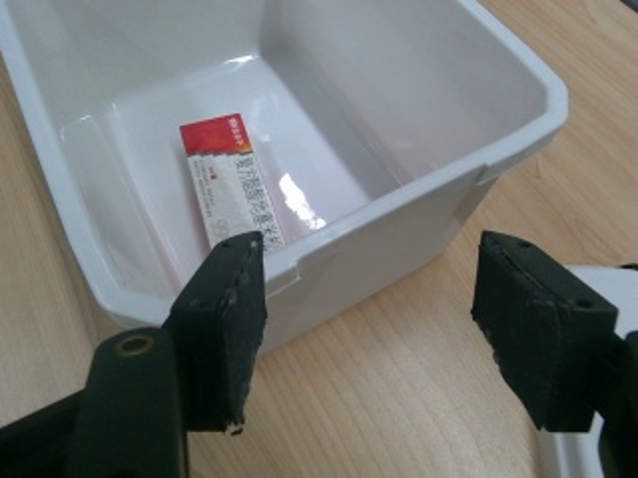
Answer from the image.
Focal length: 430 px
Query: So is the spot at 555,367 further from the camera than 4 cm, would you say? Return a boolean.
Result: true
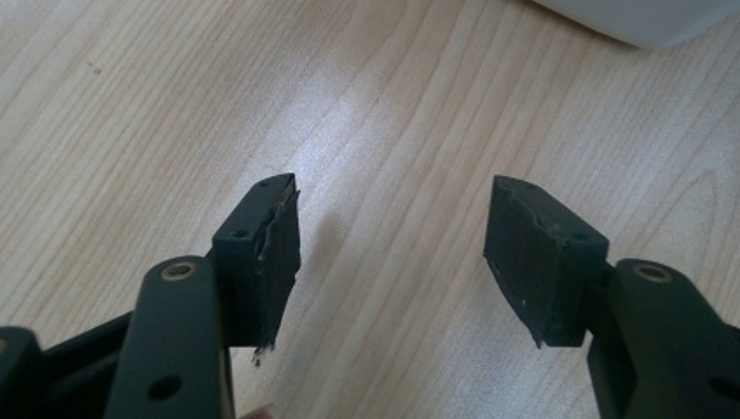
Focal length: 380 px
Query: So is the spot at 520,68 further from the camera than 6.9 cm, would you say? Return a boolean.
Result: true
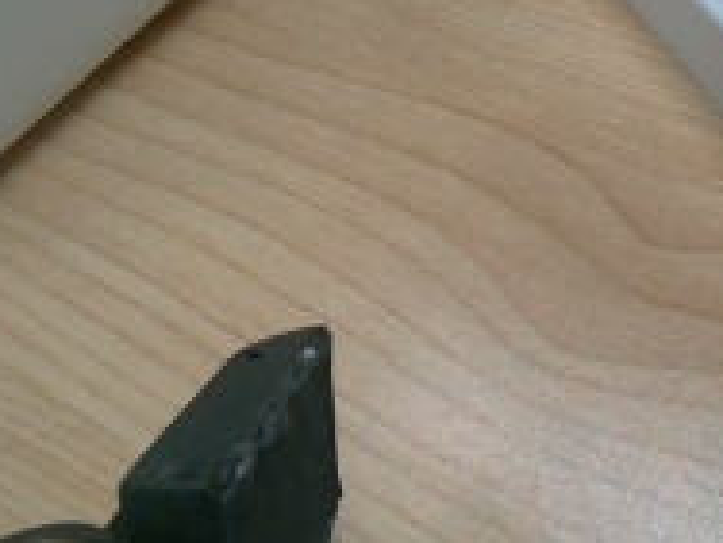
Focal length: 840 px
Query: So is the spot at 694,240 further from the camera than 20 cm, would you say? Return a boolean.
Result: false
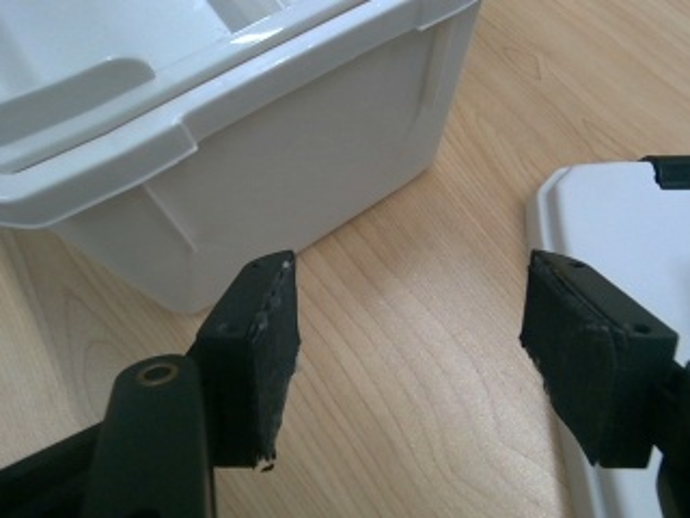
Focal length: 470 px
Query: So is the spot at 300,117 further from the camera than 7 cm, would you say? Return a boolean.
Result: true
